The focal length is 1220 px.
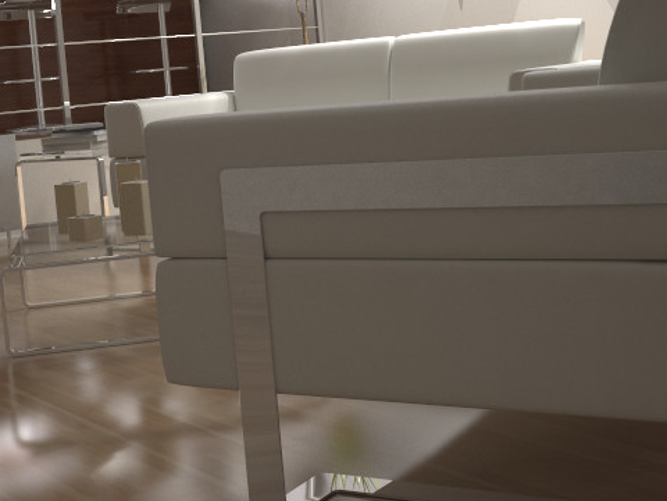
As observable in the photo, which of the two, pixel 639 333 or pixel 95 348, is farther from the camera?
pixel 95 348

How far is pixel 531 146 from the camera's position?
1487mm

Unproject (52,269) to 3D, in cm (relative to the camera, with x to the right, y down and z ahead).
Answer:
(-103, 7, 442)

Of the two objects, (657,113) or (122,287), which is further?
(122,287)

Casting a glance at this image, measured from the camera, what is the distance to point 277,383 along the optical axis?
5.66 ft

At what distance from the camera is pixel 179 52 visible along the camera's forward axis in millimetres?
7402

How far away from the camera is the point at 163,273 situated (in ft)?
5.89

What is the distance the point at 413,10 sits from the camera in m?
5.88

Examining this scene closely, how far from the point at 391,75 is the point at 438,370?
3103 mm

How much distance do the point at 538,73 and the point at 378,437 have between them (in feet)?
4.44

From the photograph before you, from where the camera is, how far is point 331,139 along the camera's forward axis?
1.62 meters

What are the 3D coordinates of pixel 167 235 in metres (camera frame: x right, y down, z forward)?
(-0.24, -0.02, 1.78)

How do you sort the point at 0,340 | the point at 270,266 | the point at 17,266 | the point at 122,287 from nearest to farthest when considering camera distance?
1. the point at 270,266
2. the point at 17,266
3. the point at 0,340
4. the point at 122,287

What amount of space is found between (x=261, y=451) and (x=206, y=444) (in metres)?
0.43

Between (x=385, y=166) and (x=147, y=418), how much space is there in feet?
3.21

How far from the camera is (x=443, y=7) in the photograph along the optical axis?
569 cm

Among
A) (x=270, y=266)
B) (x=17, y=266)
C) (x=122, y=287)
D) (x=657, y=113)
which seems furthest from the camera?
(x=122, y=287)

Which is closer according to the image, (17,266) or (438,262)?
(438,262)

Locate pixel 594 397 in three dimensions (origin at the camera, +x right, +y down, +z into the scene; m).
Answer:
(0.31, 0.17, 1.51)

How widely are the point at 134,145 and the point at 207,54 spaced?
3186 mm

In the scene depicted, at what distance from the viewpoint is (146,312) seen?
11.3 ft

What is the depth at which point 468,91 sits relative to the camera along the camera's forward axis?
14.5 feet

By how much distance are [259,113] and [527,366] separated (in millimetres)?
500
